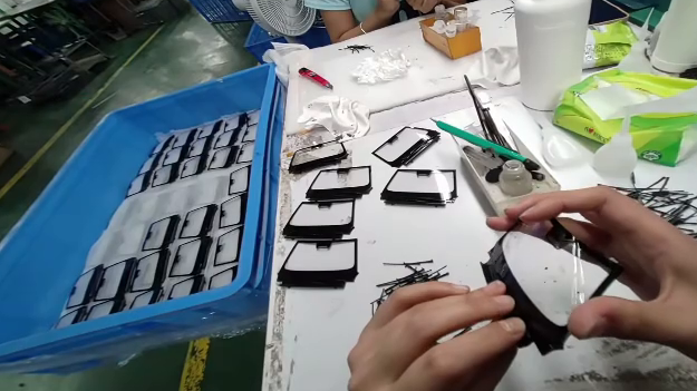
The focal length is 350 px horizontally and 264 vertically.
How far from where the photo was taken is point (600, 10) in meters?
0.574

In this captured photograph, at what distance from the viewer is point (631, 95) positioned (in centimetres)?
28.7

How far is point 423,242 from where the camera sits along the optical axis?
1.124 ft

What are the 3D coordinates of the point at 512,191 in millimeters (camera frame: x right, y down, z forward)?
(148, -5, 299)

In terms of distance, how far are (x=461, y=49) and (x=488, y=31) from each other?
0.176 feet

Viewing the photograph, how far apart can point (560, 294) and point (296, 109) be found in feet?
1.720

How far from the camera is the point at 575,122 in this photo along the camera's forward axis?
328mm

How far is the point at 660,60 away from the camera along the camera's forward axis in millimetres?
346

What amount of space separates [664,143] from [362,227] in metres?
0.310

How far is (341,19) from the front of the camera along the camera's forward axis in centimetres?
86.4

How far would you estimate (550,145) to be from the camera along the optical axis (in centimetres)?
34.2

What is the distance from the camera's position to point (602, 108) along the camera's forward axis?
0.298 m

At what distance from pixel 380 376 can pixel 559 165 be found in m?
0.302

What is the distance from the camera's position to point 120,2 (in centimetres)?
455.4

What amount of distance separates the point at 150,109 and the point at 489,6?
821mm

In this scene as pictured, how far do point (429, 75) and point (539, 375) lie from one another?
1.700ft

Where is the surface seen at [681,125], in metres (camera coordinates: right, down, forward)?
(0.281, -0.077, 0.250)

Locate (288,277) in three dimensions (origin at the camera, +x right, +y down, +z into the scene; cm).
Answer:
(-5.6, 10.7, 38.3)
